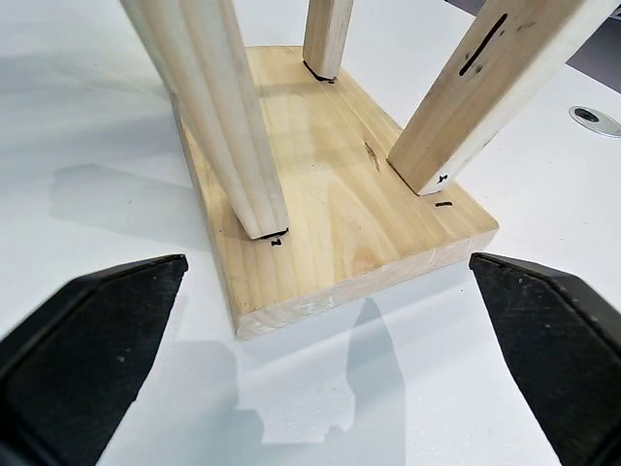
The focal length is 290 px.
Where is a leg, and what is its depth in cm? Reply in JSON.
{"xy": [518, 41], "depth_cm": 10.8}
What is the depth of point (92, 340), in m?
0.062
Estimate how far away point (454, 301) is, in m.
0.152
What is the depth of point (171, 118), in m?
0.226
